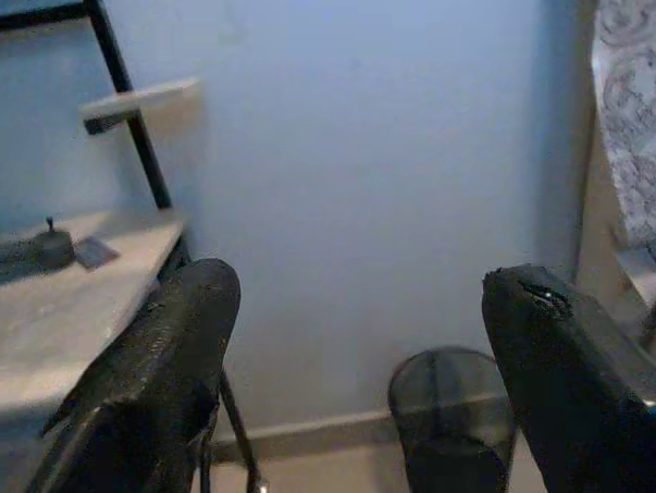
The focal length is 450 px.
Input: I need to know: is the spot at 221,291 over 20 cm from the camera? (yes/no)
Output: no
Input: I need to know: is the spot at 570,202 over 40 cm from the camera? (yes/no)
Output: yes
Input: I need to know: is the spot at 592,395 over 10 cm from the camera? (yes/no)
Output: no
